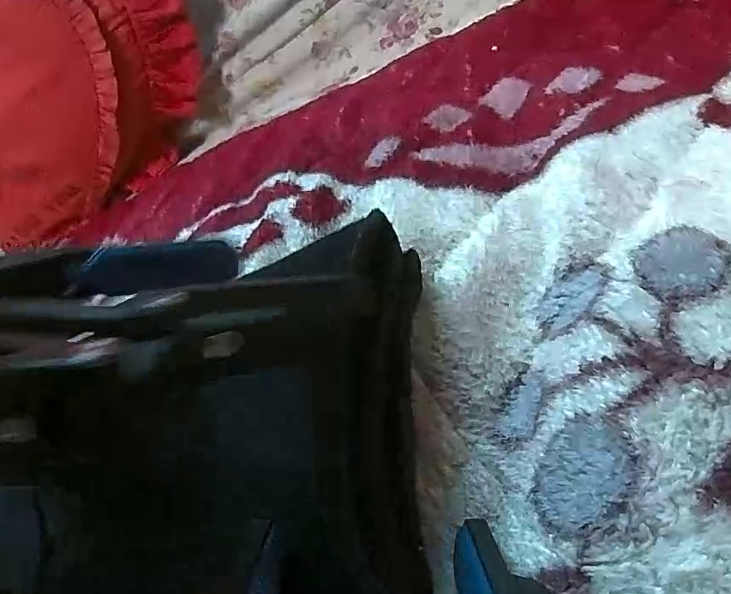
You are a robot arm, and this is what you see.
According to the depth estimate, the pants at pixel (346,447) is 12.3 cm from the camera.
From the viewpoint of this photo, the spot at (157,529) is 14.8 cm away.
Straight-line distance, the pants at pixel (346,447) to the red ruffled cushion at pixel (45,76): 43.2 cm.
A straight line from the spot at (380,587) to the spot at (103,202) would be 48.3 cm long.
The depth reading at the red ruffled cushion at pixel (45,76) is 36.8 cm.
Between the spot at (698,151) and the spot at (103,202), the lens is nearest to the spot at (698,151).
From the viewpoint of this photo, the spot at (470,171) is 18.7 cm away.
